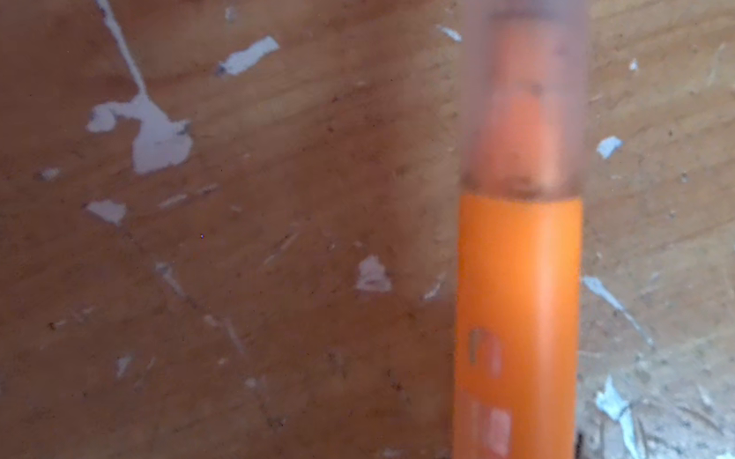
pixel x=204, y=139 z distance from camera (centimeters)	11.3
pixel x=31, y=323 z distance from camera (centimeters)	11.8
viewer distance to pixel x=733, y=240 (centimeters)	10.8
